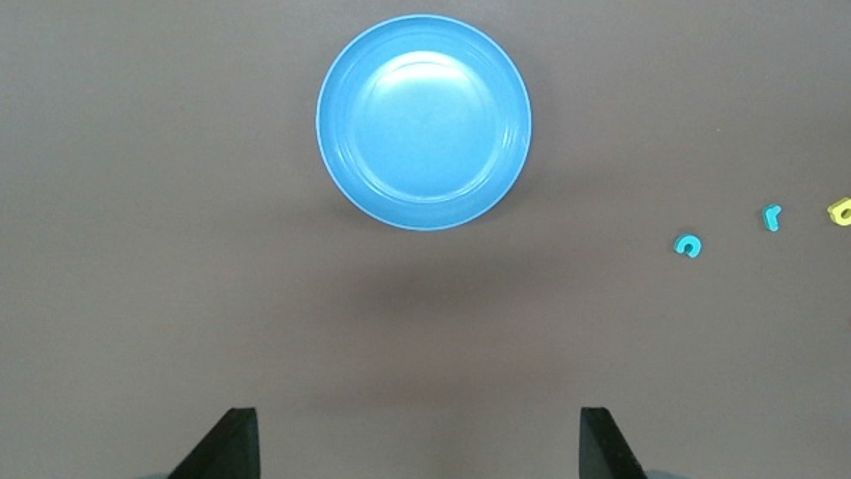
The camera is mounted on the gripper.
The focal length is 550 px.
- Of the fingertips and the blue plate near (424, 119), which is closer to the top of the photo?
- the blue plate near (424, 119)
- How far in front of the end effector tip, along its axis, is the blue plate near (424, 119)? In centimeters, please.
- around 36.7 cm
